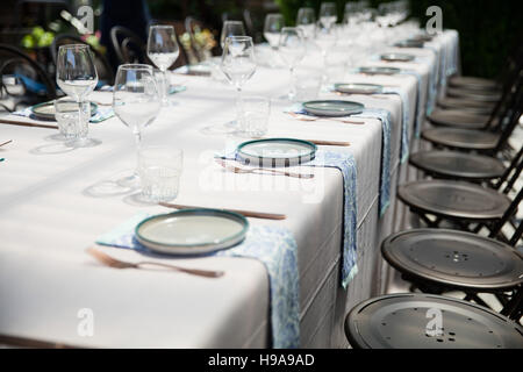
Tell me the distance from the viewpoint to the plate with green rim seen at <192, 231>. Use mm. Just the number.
1602
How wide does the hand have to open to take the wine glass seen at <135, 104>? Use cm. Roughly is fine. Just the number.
9
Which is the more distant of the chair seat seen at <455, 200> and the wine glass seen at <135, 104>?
chair seat
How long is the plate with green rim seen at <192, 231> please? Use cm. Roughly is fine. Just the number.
20
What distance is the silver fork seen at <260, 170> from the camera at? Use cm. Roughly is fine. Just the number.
192
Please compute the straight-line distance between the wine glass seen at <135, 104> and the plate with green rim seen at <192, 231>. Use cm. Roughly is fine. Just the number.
35
